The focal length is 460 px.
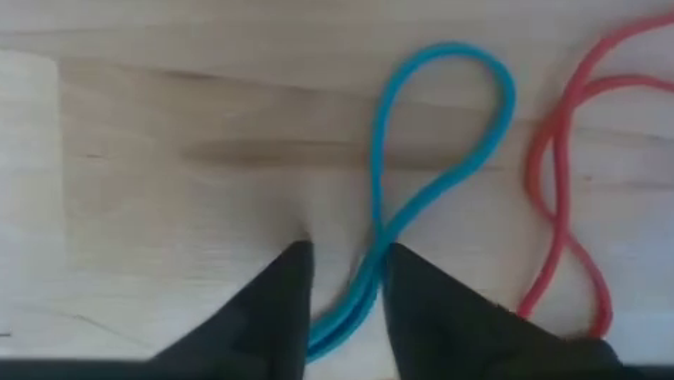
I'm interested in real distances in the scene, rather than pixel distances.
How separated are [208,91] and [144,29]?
0.014 m

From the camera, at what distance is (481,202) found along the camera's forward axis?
9.6 cm

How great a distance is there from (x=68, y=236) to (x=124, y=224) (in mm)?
11

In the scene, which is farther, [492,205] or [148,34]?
[492,205]

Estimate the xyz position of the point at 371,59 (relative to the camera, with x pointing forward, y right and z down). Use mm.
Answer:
(79, 6, -22)

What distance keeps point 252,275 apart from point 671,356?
115 mm

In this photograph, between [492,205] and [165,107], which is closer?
[165,107]

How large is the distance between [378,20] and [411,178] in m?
0.030

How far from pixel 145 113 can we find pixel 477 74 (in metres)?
0.058

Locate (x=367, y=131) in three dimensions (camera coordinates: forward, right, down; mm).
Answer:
(84, 5, -11)

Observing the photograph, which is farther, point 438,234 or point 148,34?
point 438,234

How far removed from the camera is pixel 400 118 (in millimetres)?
84

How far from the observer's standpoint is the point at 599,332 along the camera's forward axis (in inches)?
4.66

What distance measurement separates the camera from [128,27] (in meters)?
0.069

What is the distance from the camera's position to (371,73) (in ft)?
0.261

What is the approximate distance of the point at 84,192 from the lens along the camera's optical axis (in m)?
0.079

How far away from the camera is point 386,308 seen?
0.094 m

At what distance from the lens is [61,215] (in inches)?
3.15

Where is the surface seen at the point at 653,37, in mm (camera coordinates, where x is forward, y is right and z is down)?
(87, 57, -28)

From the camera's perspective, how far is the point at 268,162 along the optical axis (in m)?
0.083

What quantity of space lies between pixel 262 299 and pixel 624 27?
0.258 ft
